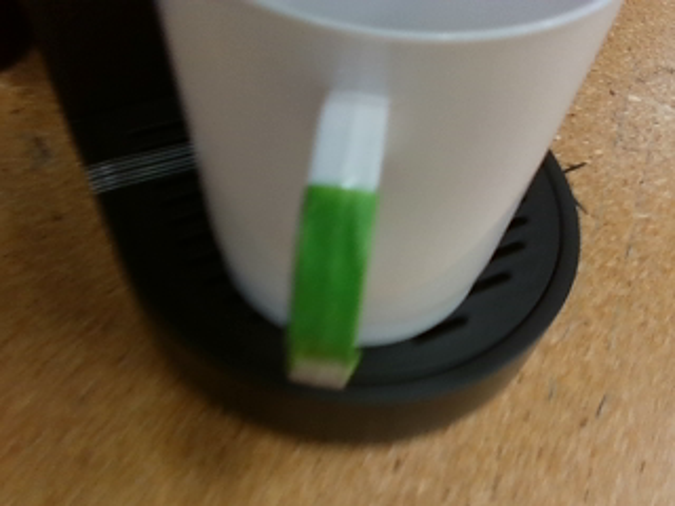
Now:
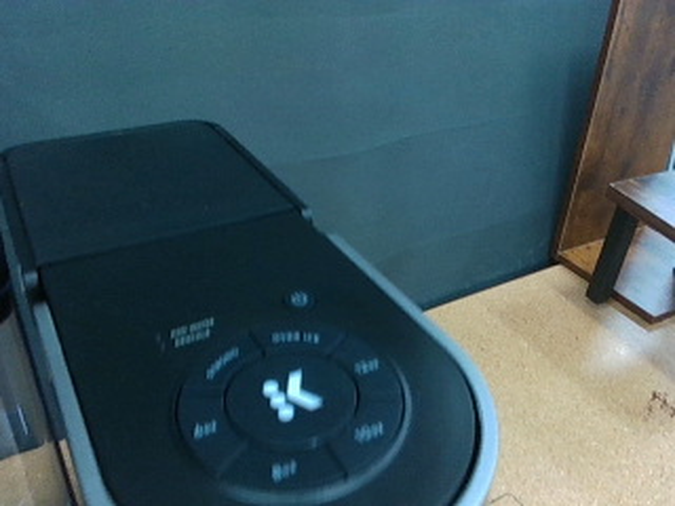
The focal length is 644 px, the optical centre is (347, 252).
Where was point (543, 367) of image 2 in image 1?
out of view
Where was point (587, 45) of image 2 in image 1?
out of view
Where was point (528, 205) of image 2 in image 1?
out of view
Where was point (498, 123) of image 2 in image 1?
out of view
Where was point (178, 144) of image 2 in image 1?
out of view
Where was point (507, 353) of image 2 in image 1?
out of view
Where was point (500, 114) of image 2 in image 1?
out of view
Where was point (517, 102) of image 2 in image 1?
out of view
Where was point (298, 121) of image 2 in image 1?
out of view
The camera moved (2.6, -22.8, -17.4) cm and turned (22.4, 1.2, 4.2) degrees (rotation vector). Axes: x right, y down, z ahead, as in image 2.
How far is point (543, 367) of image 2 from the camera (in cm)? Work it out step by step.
Match in image 1: out of view, so can't triangulate
Depth ≈ 66.7 cm
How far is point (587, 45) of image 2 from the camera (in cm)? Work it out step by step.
Match in image 1: out of view, so can't triangulate
Depth ≈ 76.7 cm
